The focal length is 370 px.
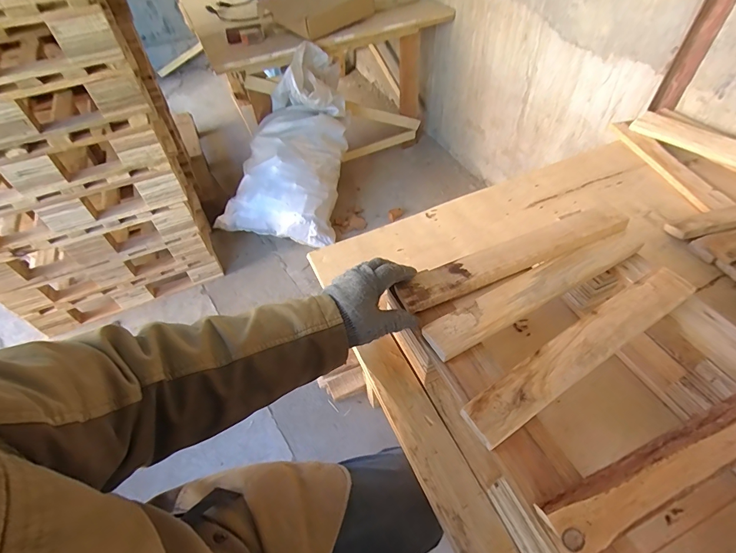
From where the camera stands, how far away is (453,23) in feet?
5.246

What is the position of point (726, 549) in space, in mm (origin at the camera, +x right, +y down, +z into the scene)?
(405, 308, 420)

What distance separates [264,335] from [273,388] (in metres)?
0.063

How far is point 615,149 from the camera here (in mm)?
882

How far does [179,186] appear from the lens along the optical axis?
1.186m

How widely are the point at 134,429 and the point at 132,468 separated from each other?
4.3cm

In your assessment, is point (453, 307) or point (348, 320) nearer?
point (348, 320)

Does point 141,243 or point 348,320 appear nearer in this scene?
point 348,320

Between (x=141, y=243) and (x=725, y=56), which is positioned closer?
(x=725, y=56)

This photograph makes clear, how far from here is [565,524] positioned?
33.5cm

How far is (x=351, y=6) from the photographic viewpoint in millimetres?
1439

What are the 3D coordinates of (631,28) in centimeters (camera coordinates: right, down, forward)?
(67.3, -63.2, 95.0)

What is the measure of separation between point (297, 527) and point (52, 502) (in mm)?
319

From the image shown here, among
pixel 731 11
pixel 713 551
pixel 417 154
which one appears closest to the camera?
pixel 713 551

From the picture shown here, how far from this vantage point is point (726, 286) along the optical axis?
2.081 feet

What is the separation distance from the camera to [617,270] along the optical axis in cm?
52.9

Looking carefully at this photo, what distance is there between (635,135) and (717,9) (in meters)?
0.267

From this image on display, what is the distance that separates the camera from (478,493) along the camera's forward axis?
0.451 meters

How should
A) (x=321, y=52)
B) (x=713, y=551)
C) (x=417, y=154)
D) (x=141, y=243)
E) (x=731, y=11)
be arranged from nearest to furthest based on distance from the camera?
(x=713, y=551), (x=731, y=11), (x=141, y=243), (x=321, y=52), (x=417, y=154)

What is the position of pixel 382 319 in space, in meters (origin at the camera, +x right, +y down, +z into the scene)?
(0.017, 0.052, 0.445)

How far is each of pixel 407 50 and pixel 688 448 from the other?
5.706 ft

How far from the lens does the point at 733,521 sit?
0.436 metres

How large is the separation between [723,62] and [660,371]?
2.451 feet
